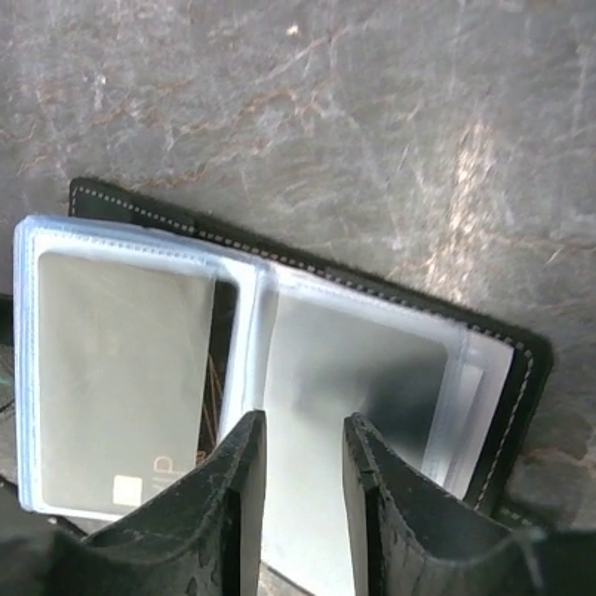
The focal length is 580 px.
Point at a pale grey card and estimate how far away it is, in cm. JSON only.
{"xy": [123, 378], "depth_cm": 16.8}
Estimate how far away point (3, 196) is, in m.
0.220
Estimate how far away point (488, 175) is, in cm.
12.4
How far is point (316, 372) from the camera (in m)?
0.160
